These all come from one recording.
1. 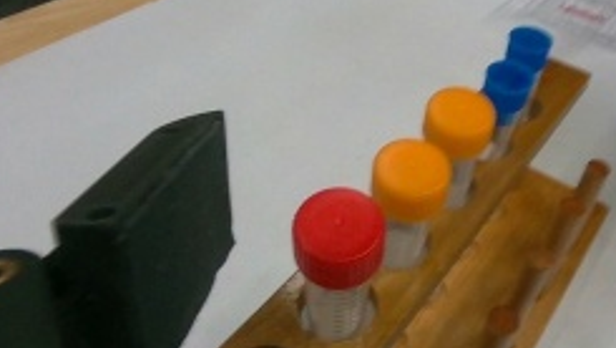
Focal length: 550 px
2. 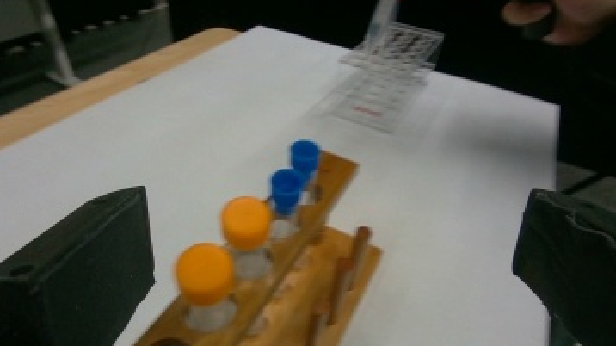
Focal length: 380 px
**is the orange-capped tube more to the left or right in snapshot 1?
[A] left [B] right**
[B] right

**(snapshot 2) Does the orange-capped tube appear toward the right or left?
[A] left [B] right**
[A] left

